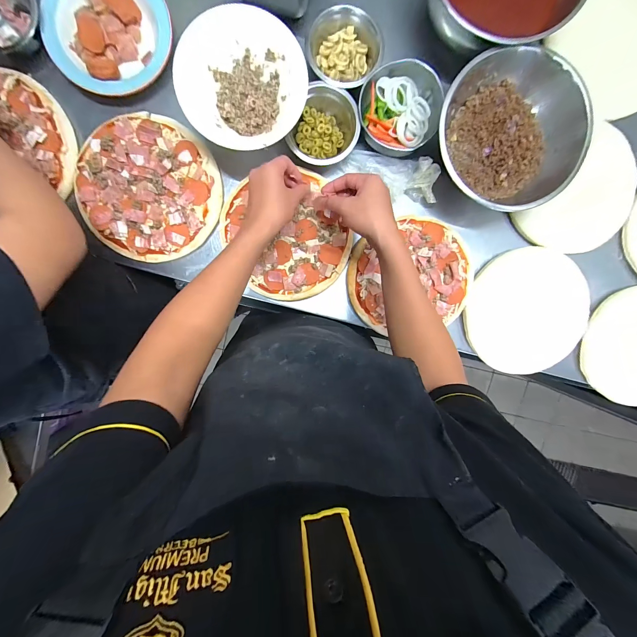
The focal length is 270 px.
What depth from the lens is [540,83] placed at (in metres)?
0.46

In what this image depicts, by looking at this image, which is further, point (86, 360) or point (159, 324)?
point (86, 360)

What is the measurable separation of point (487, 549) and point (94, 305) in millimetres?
559

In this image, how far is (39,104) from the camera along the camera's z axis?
46.1 cm

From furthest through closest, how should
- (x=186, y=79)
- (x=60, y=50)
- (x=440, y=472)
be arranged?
(x=60, y=50)
(x=186, y=79)
(x=440, y=472)

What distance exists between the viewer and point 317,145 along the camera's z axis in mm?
503

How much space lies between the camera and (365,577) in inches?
5.61

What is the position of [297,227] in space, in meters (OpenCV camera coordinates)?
(-0.039, -0.169, 0.511)

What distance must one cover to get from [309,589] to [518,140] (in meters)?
0.67

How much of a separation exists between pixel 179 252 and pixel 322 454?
1.512 feet

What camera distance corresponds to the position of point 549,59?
43.0cm

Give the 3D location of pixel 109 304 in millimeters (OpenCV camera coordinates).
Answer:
(-357, -24, 468)

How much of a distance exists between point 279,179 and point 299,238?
12.2cm

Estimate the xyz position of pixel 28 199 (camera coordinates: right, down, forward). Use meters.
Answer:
(-0.349, -0.143, 0.330)

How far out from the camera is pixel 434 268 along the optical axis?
0.52 m

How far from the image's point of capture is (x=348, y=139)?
19.69 inches

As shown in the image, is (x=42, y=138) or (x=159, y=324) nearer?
(x=159, y=324)

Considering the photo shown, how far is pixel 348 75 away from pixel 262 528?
646mm

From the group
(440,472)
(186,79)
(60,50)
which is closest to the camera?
(440,472)

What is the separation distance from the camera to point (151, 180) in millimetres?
484

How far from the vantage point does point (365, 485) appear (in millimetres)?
184

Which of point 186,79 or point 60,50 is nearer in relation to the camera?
point 186,79

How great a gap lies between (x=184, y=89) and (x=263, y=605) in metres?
0.59
